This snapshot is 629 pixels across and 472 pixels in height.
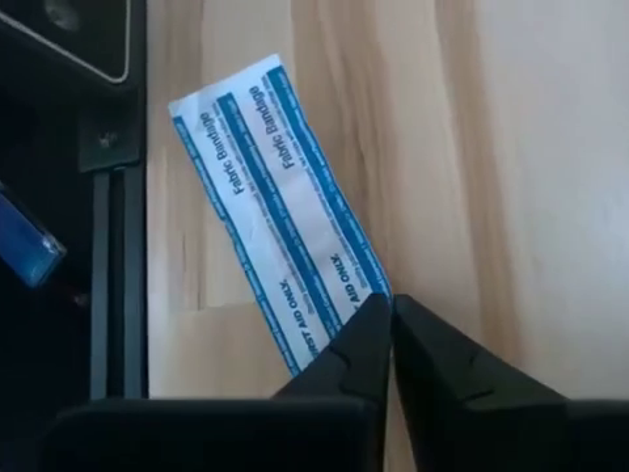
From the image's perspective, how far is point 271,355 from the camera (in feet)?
0.333

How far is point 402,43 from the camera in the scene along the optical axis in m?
0.099

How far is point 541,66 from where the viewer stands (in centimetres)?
8.8

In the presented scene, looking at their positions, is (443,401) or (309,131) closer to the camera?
(443,401)

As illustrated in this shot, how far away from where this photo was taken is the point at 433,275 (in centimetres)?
9.1

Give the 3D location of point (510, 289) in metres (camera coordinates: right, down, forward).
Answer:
(0.040, 0.011, 0.084)

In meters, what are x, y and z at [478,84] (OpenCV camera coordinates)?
(0.037, -0.034, 0.092)

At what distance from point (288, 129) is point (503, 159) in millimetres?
50

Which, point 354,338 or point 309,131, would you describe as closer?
point 354,338

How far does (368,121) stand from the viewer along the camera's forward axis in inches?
3.94

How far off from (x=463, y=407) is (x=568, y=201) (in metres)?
0.051

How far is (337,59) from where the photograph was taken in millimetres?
104

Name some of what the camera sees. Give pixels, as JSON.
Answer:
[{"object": "white fabric bandage strip", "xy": [274, 209]}]

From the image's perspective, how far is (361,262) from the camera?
0.314 ft

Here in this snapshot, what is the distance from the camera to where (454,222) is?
91 millimetres

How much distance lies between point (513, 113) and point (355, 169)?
0.037 m
